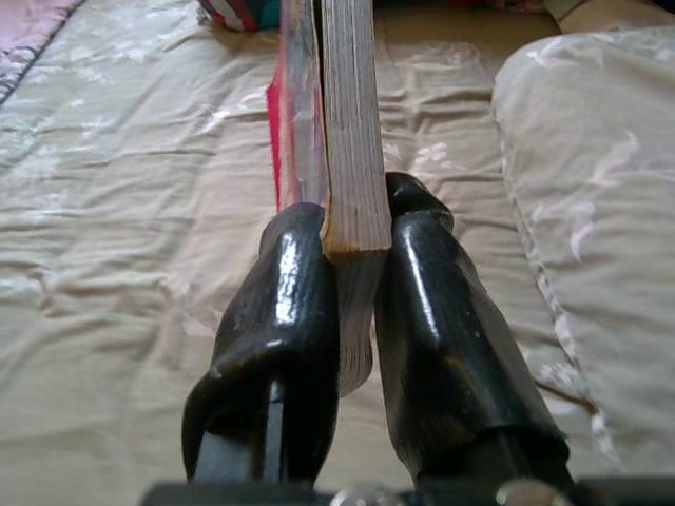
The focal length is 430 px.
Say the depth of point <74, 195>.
563 mm
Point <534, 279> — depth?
420 mm
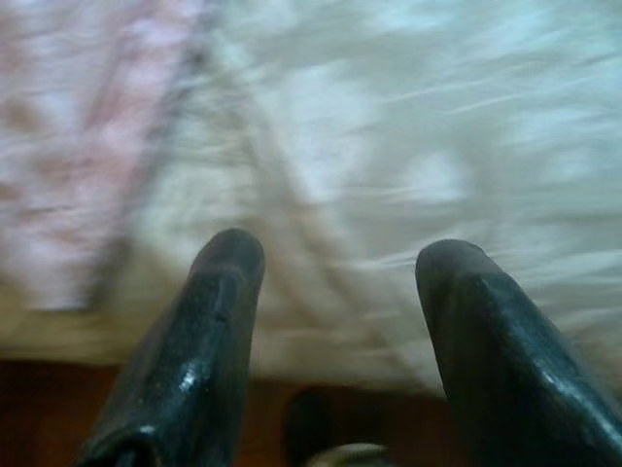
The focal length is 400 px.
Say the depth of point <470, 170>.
286 mm
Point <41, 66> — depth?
271 mm
